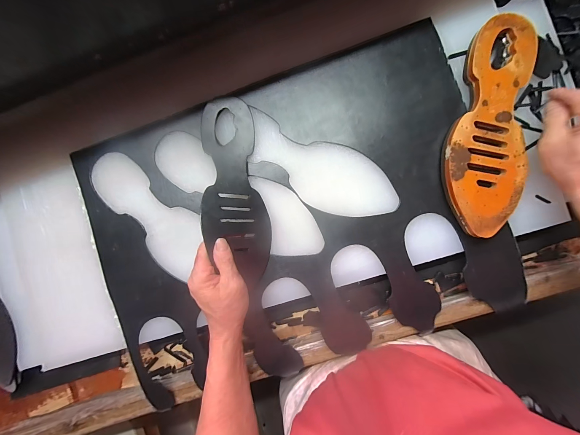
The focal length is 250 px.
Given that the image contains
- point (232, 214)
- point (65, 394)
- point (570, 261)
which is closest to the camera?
point (232, 214)

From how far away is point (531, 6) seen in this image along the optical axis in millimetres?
366

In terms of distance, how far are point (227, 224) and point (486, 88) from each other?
15.41 inches

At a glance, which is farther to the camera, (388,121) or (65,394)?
(65,394)

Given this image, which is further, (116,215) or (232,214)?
(116,215)

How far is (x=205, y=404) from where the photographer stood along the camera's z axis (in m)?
0.305

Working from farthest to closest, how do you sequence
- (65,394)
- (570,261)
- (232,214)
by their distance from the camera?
(65,394)
(570,261)
(232,214)

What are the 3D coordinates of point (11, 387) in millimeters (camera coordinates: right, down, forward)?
(-473, 289, 418)

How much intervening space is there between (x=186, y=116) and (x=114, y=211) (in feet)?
0.613

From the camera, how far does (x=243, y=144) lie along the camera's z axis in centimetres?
36.8

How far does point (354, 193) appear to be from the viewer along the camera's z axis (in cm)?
35.9

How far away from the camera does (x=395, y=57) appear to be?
1.189ft

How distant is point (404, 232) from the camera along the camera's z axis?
0.357 meters

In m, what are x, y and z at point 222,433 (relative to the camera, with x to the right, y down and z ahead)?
(-0.081, 0.259, 0.296)

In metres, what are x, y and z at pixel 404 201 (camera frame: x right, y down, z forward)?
(0.165, -0.023, 0.356)

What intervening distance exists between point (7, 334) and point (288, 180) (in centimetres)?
54.3

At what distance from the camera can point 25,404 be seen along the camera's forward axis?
1.432ft

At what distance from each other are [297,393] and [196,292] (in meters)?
0.245

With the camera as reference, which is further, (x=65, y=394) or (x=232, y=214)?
(x=65, y=394)

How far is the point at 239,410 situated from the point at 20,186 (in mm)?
485

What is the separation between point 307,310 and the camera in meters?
0.405

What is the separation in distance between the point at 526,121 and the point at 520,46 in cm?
9.9

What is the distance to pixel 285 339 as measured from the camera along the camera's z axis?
0.402 meters
